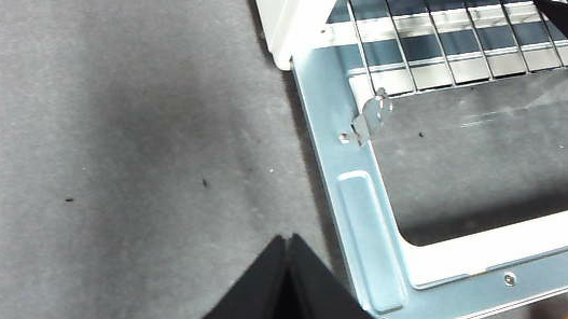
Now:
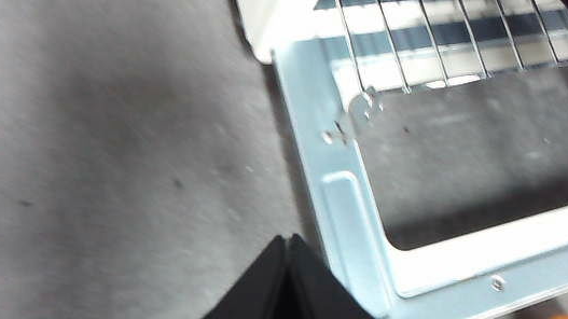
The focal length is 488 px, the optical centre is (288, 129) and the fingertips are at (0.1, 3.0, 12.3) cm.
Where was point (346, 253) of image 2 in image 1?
[362, 247]
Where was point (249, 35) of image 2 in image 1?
[270, 45]
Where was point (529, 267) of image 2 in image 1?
[541, 264]
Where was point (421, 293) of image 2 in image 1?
[435, 285]
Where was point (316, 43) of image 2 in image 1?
[332, 51]
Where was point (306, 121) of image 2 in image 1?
[323, 123]
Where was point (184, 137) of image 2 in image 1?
[211, 140]
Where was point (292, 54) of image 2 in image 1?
[310, 61]
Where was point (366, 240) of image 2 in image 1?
[381, 235]
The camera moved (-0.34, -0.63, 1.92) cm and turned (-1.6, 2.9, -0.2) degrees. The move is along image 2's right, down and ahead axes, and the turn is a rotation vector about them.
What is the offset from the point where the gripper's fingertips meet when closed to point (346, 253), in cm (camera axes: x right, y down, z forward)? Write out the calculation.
Same point in image 1: (362, 247)
Lens distortion: small
Corrected for the turn = (362, 247) rotated by (1.6, -2.9, 0.2) degrees = (336, 232)
Disparity in y = 232 - 253 = -21 px
Pixels from centre = 232 - 129 = 103 px
Depth = (focal length * move down - pixels from centre * move ahead) / disparity = (488 * (-0.63) - 103 * 1.92) / (-21) = (-307.44 - 197.76) / (-21) = -505.2 / (-21) = 24.1 cm
Right of the camera = (x - centre x) * depth / focal length = (346 - 288) * 24.1 / 488 = 2.9 cm
Down from the camera = (y - centre y) * depth / focal length = (253 - 129) * 24.1 / 488 = 6.1 cm
Offset = (right, down, depth) - fingertips = (2.9, 6.1, 24.1) - (0.1, 3.0, 12.3) = (2.8, 3.1, 11.8) cm
Between the fingers? no
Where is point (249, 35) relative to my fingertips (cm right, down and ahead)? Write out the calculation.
Same point in image 1: (270, 45)
Lens distortion: small
Corrected for the turn = (270, 45) rotated by (1.6, -2.9, 0.2) degrees = (245, 30)
Disparity in y = 30 - 35 = -5 px, too small to triangulate
Estimated depth: about 28.0 cm
Right of the camera = (x - centre x) * depth / focal length = (249 - 288) * 28.0 / 488 = -2.2 cm
Down from the camera = (y - centre y) * depth / focal length = (35 - 129) * 28.0 / 488 = -5.4 cm
Offset = (right, down, depth) - fingertips = (-2.2, -5.4, 28.0) - (0.1, 3.0, 12.3) = (-2.3, -8.4, 15.7) cm
Between the fingers? no
